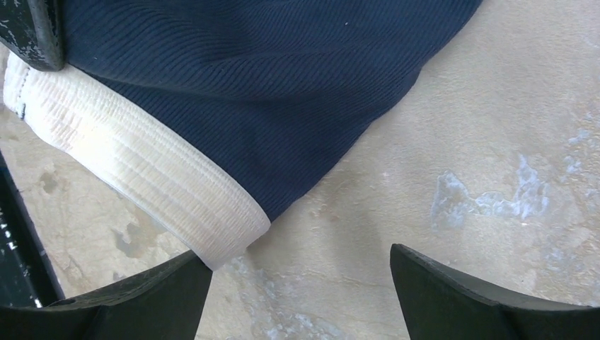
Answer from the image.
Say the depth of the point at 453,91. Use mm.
155
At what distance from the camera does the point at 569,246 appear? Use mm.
155
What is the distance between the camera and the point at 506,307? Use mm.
65
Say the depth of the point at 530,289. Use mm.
160
